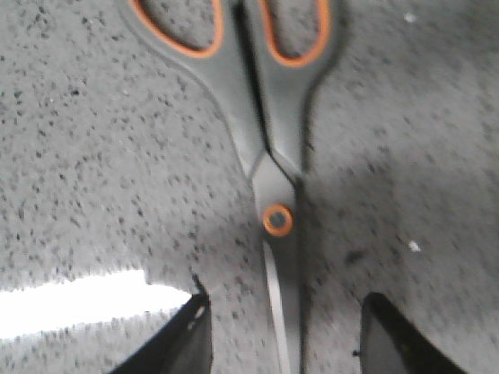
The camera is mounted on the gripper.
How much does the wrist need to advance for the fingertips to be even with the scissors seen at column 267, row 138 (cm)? 6.6 cm
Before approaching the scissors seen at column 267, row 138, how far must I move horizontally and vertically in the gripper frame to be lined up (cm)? left 0.8 cm, up 3.6 cm
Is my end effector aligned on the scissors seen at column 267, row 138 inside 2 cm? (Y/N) N
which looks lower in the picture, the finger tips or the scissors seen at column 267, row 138 the finger tips
